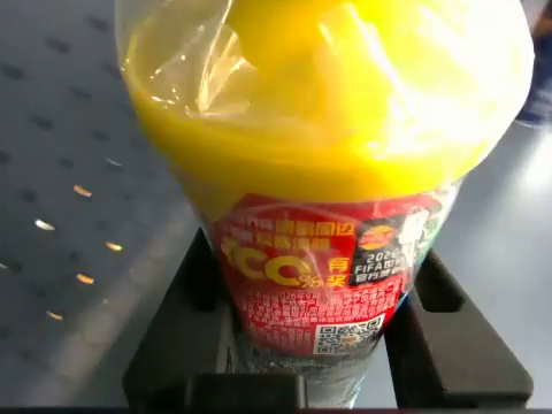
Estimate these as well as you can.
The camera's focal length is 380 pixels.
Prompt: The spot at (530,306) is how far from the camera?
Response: 260 mm

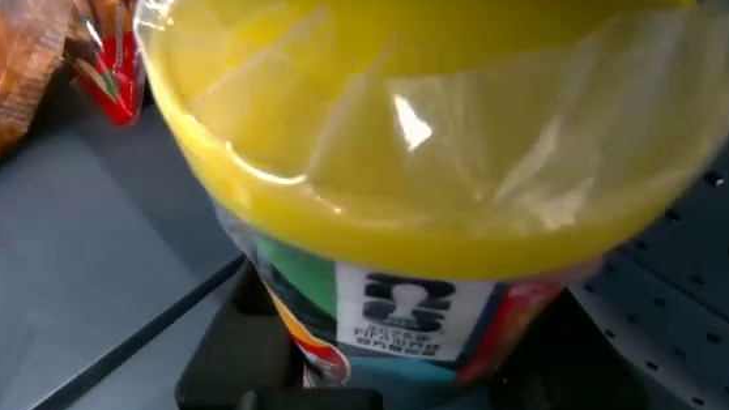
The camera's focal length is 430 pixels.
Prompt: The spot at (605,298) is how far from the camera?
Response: 236 mm

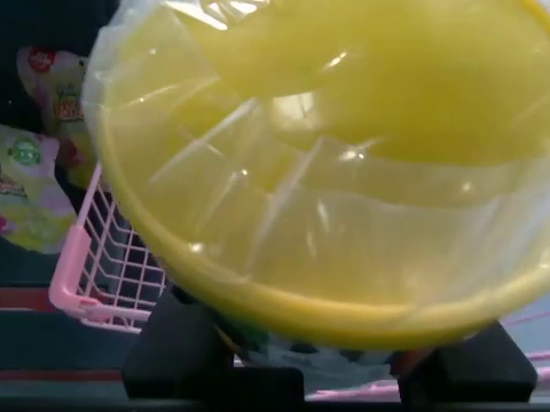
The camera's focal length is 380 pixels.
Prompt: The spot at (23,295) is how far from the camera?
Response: 536 mm

